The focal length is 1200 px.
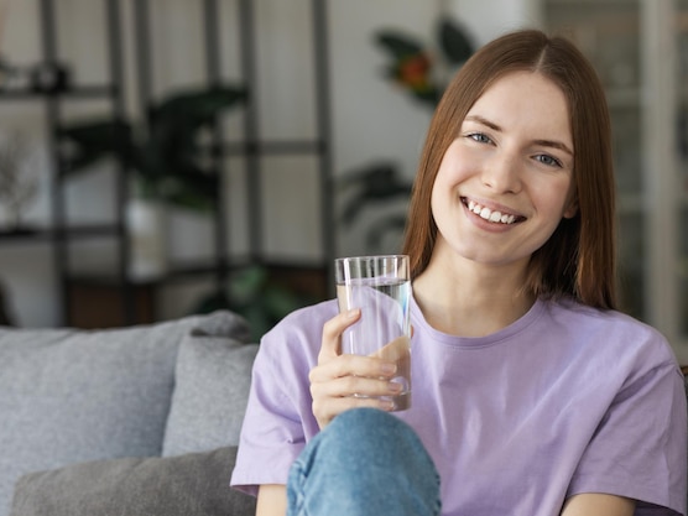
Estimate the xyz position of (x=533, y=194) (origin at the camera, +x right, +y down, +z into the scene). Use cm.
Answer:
(25, -8, 160)

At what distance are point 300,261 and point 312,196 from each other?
0.41m

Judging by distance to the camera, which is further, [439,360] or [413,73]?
[413,73]

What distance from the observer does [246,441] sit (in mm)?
1617

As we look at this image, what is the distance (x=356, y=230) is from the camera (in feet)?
18.1

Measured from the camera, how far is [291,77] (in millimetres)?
5209

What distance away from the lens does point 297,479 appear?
1333mm

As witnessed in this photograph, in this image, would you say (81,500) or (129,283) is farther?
(129,283)

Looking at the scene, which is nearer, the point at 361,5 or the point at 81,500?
the point at 81,500

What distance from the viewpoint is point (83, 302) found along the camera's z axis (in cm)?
445

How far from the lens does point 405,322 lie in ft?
4.51

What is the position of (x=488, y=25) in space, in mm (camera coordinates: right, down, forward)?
(652, -1052, 5436)

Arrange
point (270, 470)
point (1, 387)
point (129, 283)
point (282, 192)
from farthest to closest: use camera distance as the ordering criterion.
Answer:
point (282, 192) → point (129, 283) → point (1, 387) → point (270, 470)

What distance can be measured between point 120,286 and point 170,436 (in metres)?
2.41

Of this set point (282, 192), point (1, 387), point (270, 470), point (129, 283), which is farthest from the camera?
point (282, 192)

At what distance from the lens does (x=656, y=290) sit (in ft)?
18.3

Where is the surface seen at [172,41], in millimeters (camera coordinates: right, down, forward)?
(-690, -872, 4850)

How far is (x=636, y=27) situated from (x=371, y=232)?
1551 mm

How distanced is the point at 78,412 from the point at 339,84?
3.62 metres

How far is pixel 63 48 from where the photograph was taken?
4.56m

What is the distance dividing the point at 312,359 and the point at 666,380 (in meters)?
0.47

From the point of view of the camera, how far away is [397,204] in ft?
18.5

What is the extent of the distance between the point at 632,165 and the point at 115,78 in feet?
8.28
